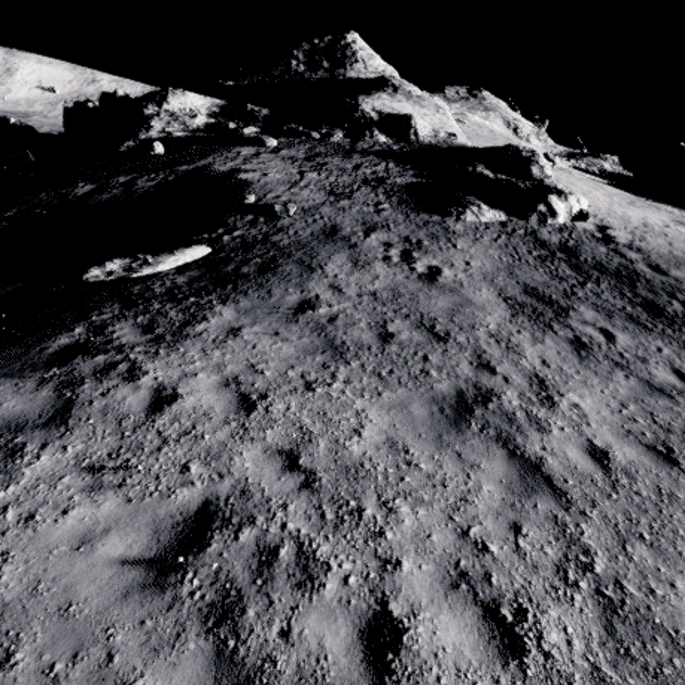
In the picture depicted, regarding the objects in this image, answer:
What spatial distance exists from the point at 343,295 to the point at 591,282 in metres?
7.68

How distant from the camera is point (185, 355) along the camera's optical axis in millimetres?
7549

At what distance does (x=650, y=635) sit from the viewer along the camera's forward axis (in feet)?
12.7

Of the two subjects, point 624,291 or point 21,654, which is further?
point 624,291

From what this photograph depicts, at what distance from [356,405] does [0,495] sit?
4080 millimetres

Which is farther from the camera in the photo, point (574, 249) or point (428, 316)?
point (574, 249)

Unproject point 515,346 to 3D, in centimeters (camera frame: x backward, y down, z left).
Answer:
(-903, 8, -336)

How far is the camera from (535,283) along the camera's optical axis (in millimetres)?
12702

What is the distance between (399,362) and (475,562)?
159 inches

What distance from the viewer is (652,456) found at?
6.30 meters

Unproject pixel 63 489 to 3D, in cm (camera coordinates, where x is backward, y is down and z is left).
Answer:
(-475, 145, 273)

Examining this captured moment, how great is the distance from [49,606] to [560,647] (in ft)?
13.4

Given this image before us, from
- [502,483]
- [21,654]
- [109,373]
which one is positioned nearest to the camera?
[21,654]

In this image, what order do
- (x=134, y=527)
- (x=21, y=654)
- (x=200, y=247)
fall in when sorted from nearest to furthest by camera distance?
1. (x=21, y=654)
2. (x=134, y=527)
3. (x=200, y=247)

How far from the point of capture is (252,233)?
14.0 m

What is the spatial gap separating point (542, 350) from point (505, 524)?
4981 millimetres

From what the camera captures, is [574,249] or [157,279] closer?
[157,279]

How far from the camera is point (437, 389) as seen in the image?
7323mm

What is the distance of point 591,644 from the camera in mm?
3770

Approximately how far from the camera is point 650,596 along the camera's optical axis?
4.19 meters

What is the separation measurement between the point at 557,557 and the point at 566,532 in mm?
417

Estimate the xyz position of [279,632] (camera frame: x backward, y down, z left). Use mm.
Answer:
(-3603, 2255, 488)

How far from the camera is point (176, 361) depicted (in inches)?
289
